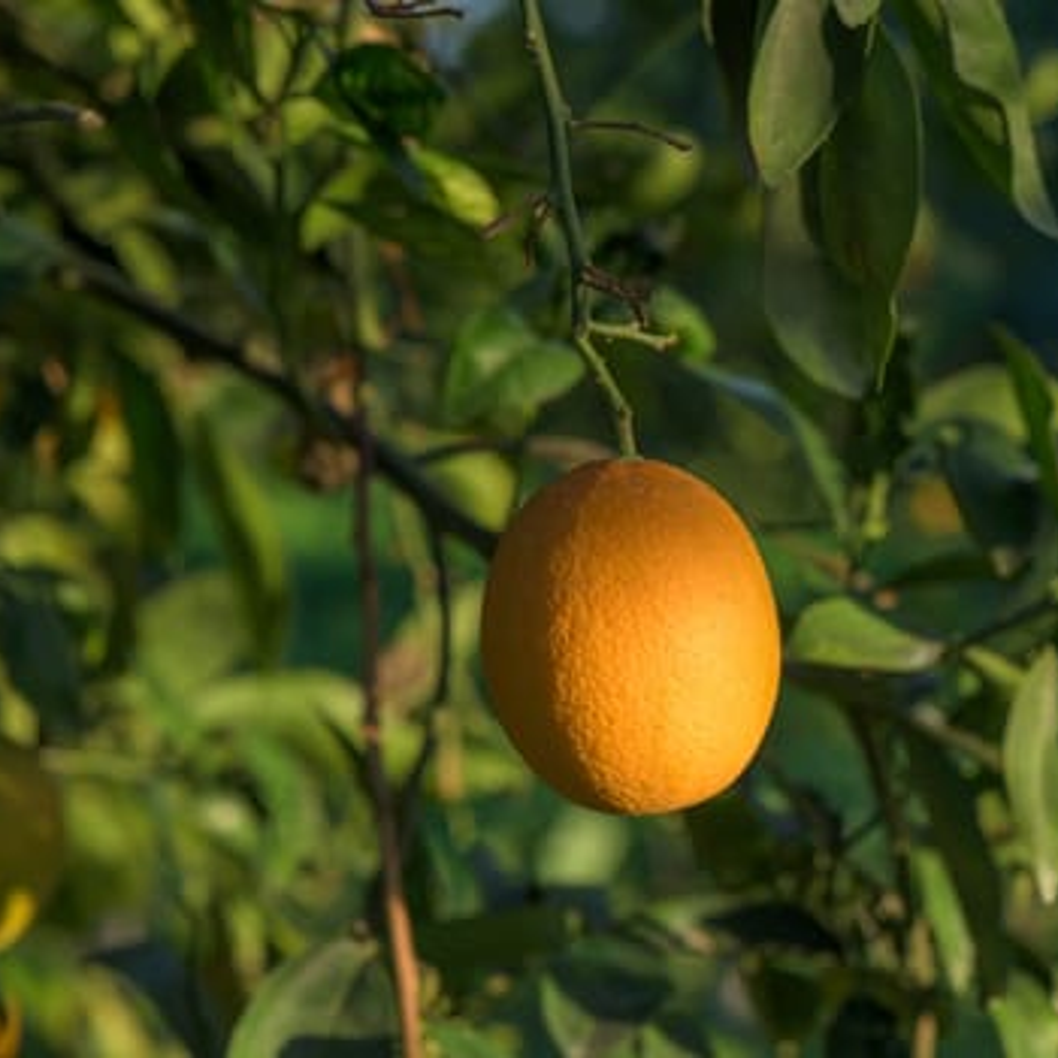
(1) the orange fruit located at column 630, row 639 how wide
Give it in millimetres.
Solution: 68
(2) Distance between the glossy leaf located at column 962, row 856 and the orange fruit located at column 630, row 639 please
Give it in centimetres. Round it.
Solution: 20
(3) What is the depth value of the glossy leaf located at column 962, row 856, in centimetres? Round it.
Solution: 100
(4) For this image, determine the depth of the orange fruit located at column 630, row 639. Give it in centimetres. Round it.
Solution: 84
